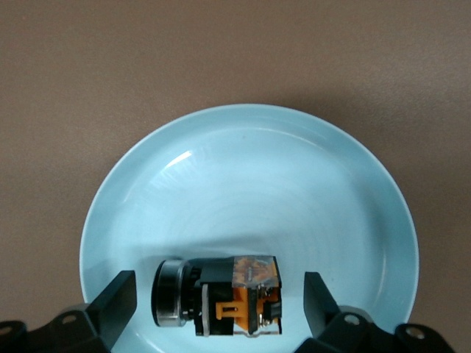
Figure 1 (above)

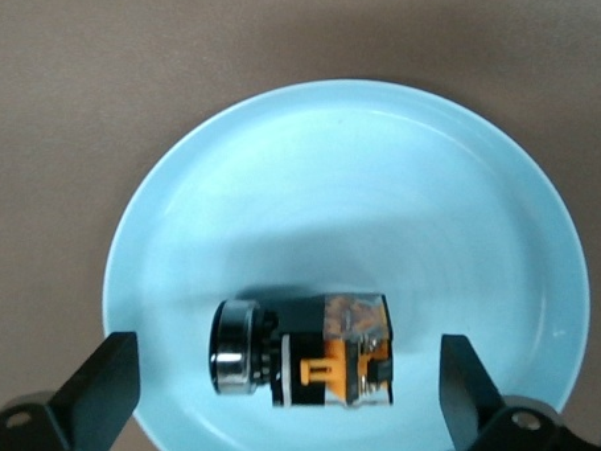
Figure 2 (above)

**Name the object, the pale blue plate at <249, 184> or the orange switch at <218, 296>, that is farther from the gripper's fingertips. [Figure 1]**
the pale blue plate

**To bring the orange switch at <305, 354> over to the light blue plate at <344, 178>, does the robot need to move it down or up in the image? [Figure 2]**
up

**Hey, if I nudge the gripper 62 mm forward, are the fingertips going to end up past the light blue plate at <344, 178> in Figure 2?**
yes

